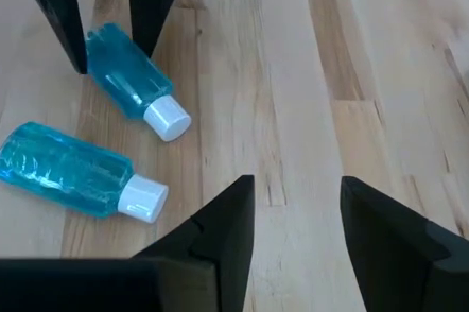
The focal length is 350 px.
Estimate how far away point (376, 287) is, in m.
0.079
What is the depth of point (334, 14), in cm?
30.6
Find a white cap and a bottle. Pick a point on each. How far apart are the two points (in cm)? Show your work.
White cap: at (143, 194), depth ≈ 18.7 cm
Bottle: at (82, 176), depth ≈ 18.5 cm
Offset across the image ≈ 3.5 cm
Depth offset = 18.7 - 18.5 = 0.2 cm
Total distance = √(offset across the image² + depth offset²) = √(3.5² + 0.2²) = 3.5 cm
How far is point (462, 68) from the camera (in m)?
0.309
